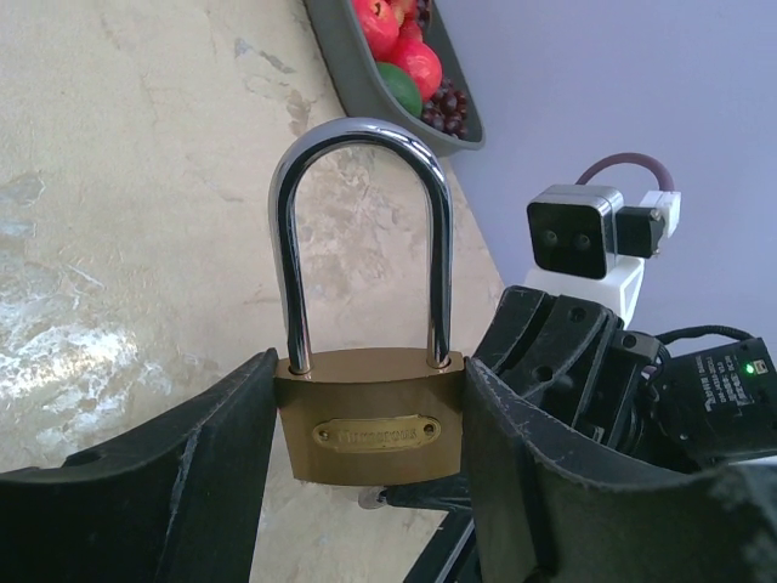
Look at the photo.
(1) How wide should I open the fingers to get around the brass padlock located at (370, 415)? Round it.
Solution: about 0.05 meters
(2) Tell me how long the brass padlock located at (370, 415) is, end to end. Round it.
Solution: about 0.10 meters
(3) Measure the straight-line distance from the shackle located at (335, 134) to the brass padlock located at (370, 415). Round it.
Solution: about 0.08 meters
